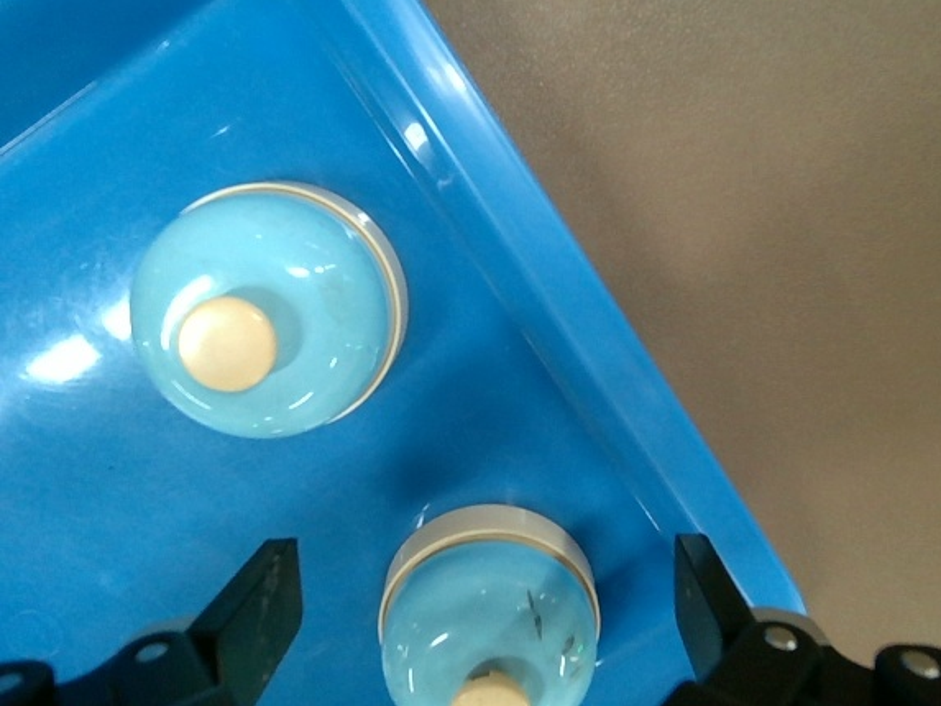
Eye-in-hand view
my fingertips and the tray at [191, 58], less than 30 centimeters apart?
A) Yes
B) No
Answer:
A
